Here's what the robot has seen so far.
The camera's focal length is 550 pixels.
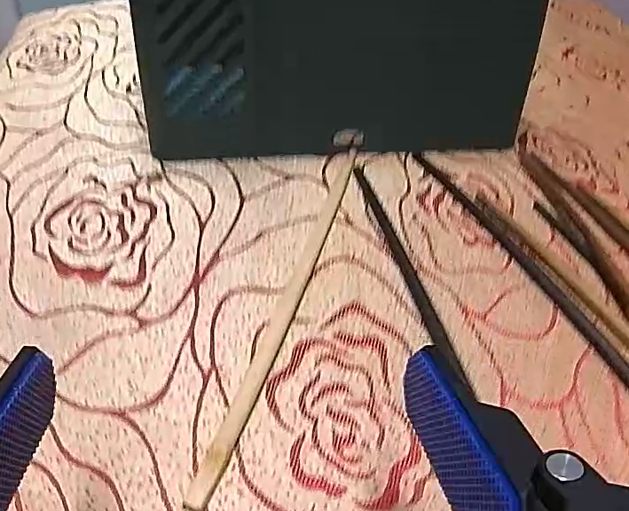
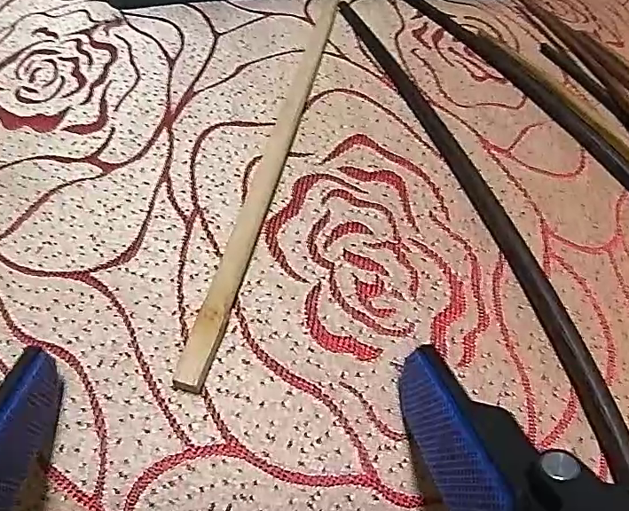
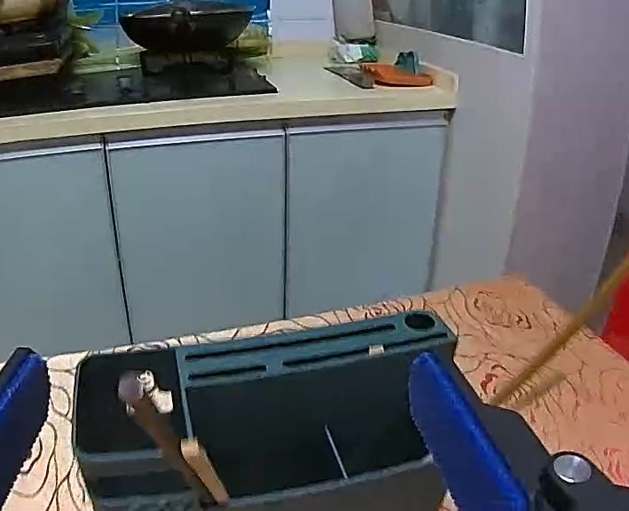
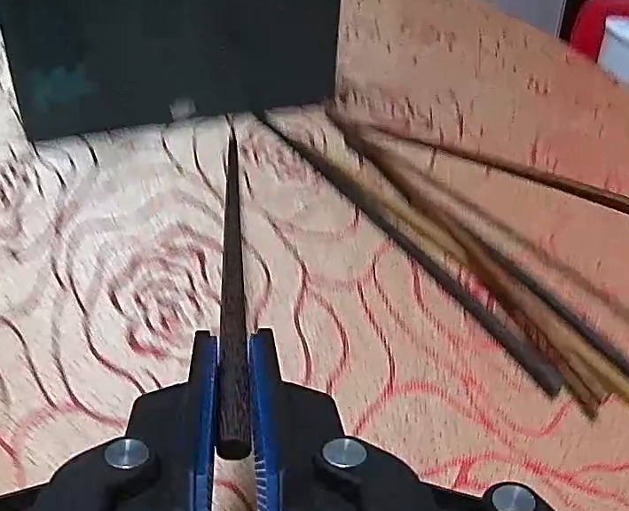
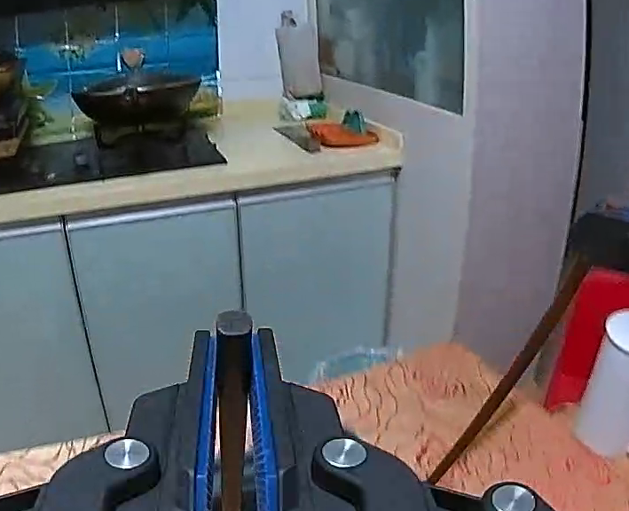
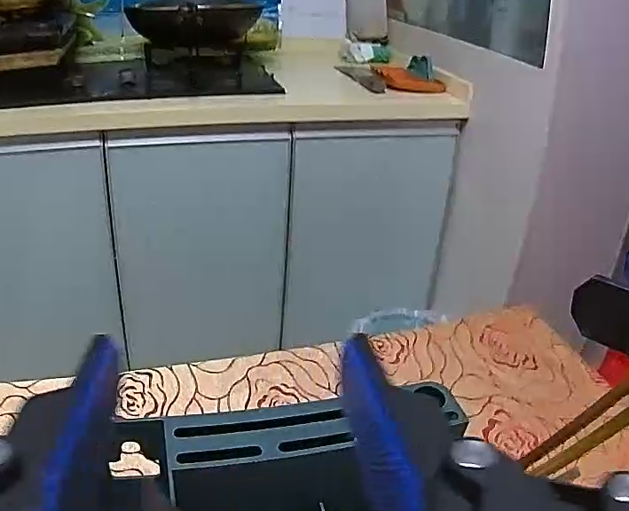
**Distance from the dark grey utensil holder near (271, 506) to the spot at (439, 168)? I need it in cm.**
About 102.2 cm

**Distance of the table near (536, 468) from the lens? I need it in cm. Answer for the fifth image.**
About 53.5 cm

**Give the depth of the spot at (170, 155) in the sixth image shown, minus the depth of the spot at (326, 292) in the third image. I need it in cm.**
-31.1 cm

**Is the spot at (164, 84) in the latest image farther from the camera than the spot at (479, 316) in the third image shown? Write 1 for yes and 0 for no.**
1

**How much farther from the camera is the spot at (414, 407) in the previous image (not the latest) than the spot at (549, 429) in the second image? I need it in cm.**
51.2 cm

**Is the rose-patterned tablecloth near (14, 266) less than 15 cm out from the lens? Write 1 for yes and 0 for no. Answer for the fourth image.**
0

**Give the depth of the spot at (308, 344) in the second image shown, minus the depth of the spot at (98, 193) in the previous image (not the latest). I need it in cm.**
-90.3 cm

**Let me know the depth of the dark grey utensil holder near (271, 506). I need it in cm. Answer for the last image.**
About 27.2 cm

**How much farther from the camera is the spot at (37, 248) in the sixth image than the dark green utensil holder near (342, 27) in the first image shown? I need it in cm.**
79.2 cm

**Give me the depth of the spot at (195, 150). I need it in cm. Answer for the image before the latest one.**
About 125.9 cm

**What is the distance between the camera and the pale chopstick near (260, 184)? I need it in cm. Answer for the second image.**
About 16.1 cm

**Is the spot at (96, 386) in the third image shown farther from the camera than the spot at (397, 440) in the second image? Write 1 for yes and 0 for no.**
1

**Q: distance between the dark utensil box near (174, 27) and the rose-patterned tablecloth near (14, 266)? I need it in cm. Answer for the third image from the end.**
About 16.4 cm

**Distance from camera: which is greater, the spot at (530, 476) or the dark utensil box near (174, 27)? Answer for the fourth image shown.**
The dark utensil box near (174, 27)

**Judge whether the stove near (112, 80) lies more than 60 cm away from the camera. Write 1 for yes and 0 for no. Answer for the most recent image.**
1

